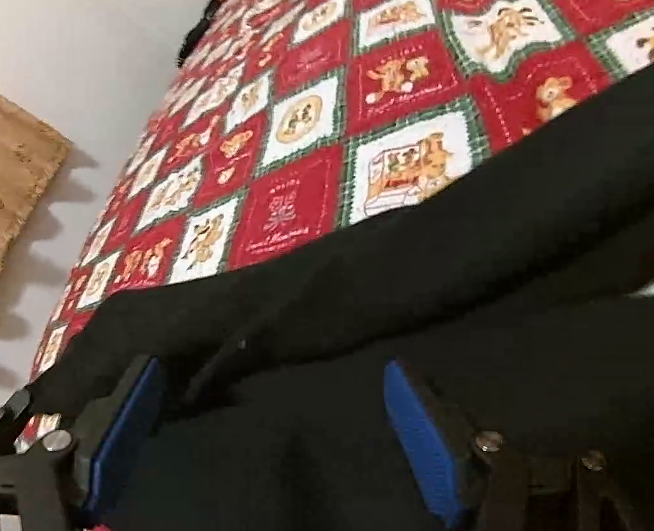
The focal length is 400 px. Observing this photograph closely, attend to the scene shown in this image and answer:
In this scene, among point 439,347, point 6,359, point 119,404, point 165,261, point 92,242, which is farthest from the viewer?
point 6,359

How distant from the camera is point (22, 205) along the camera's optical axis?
1.093 meters

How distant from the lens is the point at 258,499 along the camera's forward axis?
0.470 ft

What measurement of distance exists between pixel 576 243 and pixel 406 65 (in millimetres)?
184

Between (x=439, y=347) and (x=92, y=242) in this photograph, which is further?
(x=92, y=242)

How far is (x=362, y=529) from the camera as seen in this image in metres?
0.114

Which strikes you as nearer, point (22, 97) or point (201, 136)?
point (201, 136)

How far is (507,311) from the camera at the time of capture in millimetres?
130

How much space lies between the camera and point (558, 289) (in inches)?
4.73

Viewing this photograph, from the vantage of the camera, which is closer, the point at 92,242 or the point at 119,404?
the point at 119,404

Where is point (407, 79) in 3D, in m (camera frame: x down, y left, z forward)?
(-0.122, -0.057, 0.238)

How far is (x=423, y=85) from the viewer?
223mm

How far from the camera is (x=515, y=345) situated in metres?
0.121

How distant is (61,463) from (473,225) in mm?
147

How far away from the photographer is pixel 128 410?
0.080 metres

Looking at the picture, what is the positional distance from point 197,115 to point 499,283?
51.0 cm

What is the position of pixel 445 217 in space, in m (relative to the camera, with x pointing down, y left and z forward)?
(-0.019, -0.048, 0.153)

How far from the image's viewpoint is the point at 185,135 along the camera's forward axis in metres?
0.504

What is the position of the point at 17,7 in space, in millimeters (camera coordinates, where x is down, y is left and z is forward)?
(-1244, 1402, 1110)

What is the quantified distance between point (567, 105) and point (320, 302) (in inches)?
5.81

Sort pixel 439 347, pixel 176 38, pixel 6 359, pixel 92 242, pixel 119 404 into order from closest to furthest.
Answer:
pixel 119 404 → pixel 439 347 → pixel 92 242 → pixel 6 359 → pixel 176 38

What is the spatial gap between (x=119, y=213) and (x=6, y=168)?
3.318 feet

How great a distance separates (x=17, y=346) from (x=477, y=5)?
1517 millimetres
